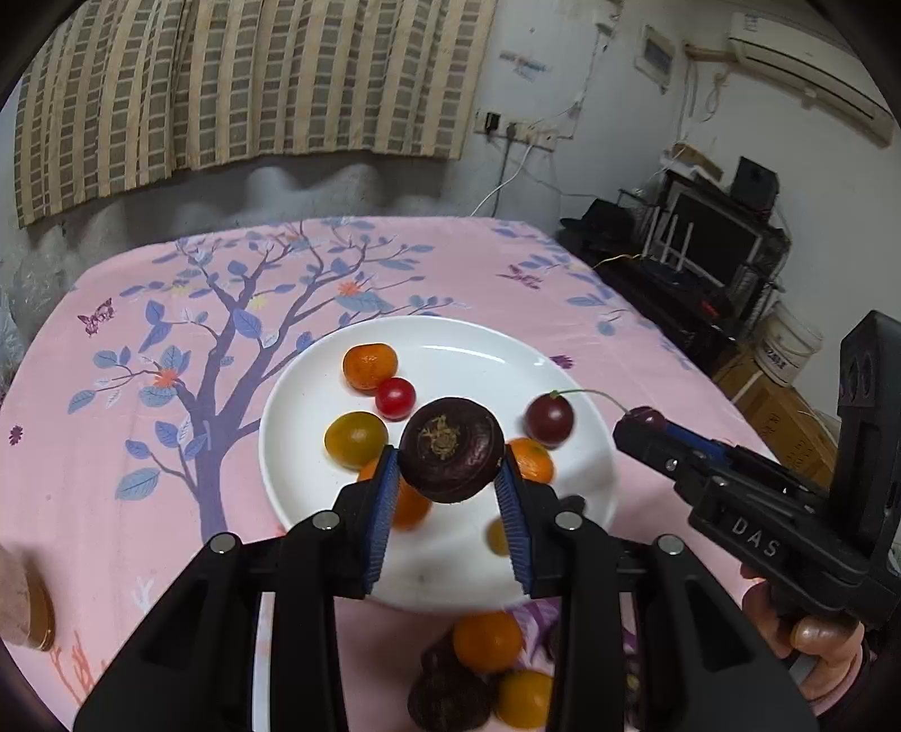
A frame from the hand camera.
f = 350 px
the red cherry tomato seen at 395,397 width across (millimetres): 29
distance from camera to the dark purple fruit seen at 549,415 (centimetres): 25
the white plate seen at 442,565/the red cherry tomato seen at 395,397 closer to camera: white plate
